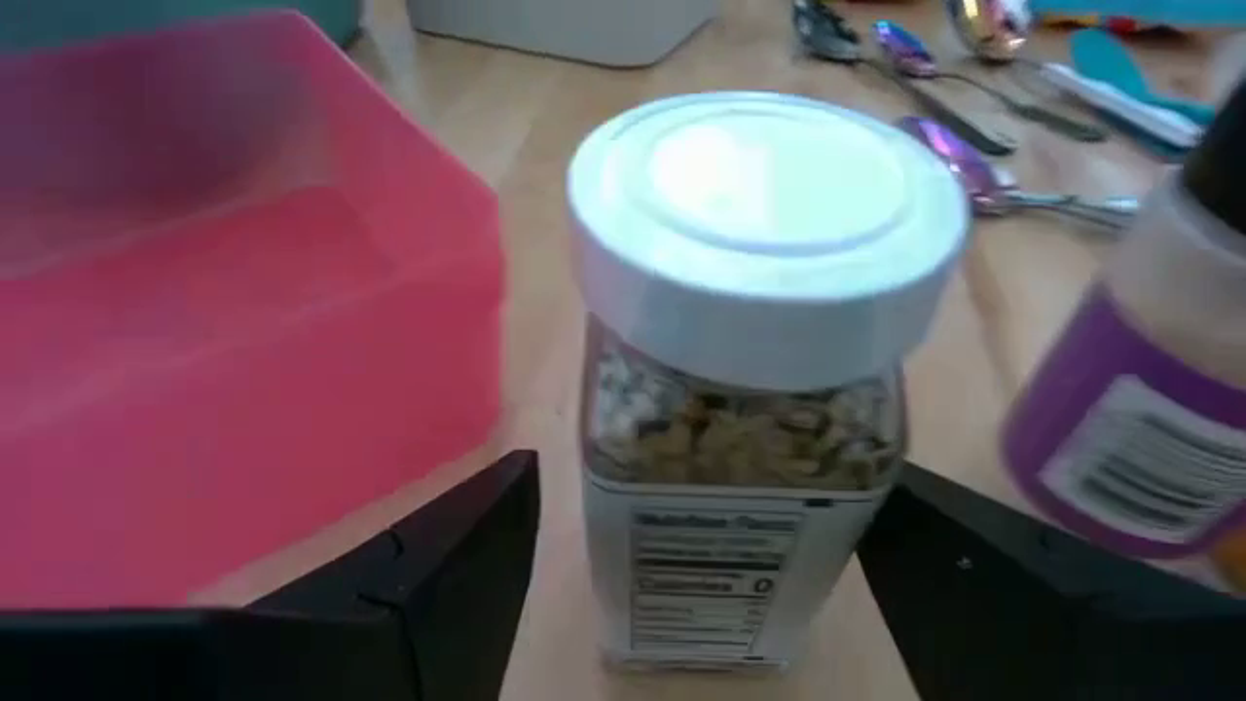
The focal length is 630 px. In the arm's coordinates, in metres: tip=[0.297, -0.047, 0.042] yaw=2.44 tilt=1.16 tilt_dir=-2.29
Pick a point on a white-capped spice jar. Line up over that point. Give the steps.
White-capped spice jar: pixel (750, 370)
Going straight down, the gripper lands at: (686, 468)
Gap right in the image ≈ 0.000 m
Gap up in the image ≈ -0.021 m, ignoring height (the point only appears above the landing spot because of the viewpoint)
Image right, in the arm's axes = (cos(yaw), sin(yaw)) = (cos(2.44), sin(2.44)) = (-0.764, 0.645)
Image up, in the arm's axes = (-sin(yaw), cos(yaw)) = (-0.645, -0.764)
Move = gap right * image right + gap up * image up = 0.000 * (-0.764, 0.645) + (-0.021) * (-0.645, -0.764) = (0.014, 0.016) m
New position = tip + move = (0.297, -0.047) + (0.014, 0.016) = (0.311, -0.031) m
Distance to move = sqrt(0.014^2 + 0.016^2) = 0.021 m
Already lined up (within 0.02 m)? 0.021 >= 0.02, so no
